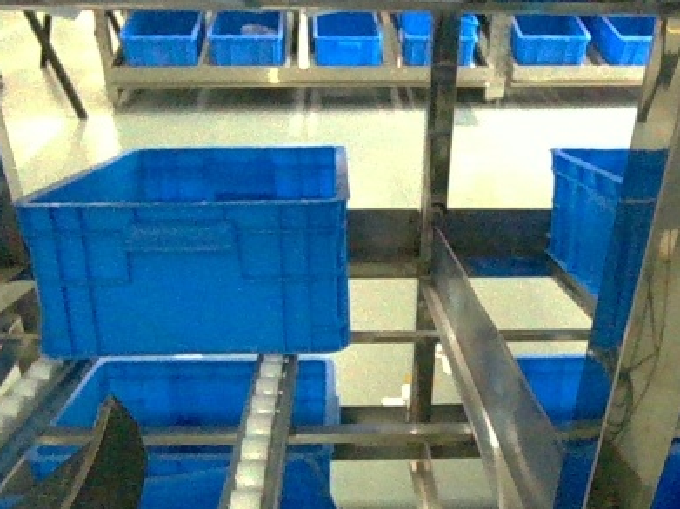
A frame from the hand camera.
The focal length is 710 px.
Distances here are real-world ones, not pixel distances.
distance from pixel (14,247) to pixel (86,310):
0.417 metres.
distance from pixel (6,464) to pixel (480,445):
0.415 metres.
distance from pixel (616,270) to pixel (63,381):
0.586 metres.
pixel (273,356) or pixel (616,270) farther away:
Pixel (273,356).
